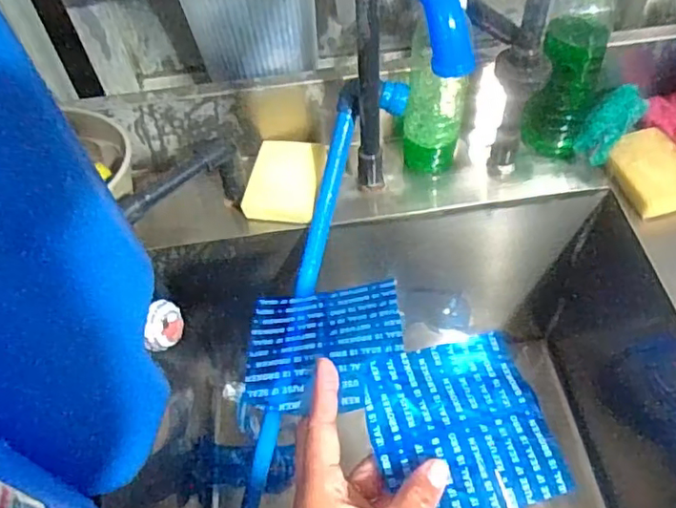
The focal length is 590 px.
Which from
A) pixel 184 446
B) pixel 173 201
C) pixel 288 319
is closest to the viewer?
pixel 288 319

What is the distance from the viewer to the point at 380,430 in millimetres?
343

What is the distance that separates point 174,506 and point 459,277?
52.0 centimetres

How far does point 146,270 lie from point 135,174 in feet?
0.83

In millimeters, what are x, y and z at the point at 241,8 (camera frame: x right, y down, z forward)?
(-93, -236, 559)

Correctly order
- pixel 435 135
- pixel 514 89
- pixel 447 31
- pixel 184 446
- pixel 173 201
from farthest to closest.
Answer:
pixel 184 446, pixel 173 201, pixel 435 135, pixel 514 89, pixel 447 31

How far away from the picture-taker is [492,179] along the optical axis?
67.0 cm

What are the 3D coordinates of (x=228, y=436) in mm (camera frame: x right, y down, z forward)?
(-157, 260, 879)

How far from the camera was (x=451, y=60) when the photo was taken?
276mm

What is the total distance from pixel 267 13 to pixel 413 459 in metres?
0.43

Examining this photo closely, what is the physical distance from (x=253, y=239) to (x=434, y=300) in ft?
1.28

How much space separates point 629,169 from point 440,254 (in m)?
0.37

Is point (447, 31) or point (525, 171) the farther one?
point (525, 171)

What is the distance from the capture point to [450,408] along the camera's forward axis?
1.150 ft

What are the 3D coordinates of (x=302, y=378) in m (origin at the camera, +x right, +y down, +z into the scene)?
(-0.021, 0.075, 0.367)

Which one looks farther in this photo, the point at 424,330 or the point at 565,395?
the point at 424,330

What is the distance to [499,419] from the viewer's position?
0.35 metres

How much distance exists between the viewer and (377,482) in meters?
0.35

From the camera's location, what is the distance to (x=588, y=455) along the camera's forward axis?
2.664ft

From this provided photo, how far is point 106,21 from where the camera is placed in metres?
0.69

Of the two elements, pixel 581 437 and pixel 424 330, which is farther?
pixel 424 330

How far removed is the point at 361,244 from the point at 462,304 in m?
0.20

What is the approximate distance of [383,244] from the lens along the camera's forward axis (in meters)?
0.92
